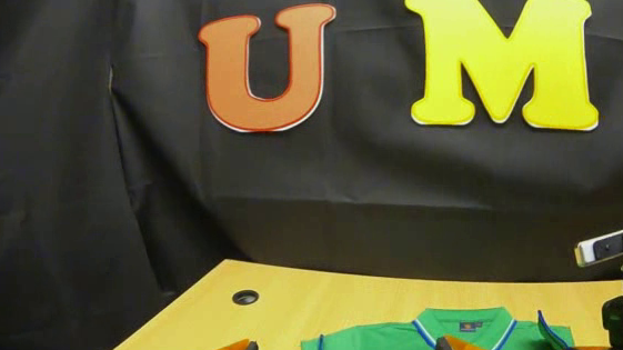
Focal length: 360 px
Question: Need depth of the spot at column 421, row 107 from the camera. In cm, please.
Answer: approx. 60.0 centimeters

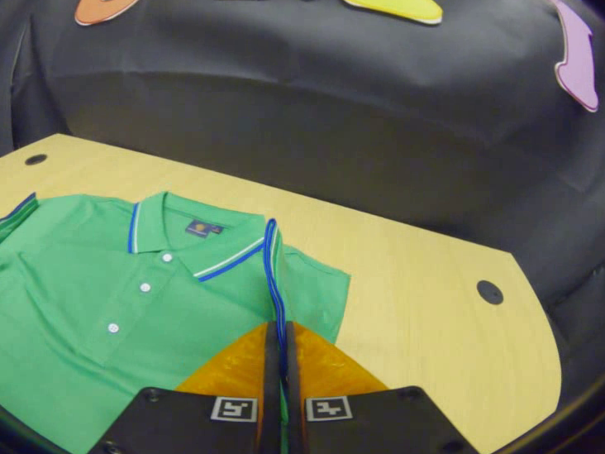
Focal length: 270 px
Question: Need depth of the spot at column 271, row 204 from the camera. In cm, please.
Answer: approx. 40.2 centimeters

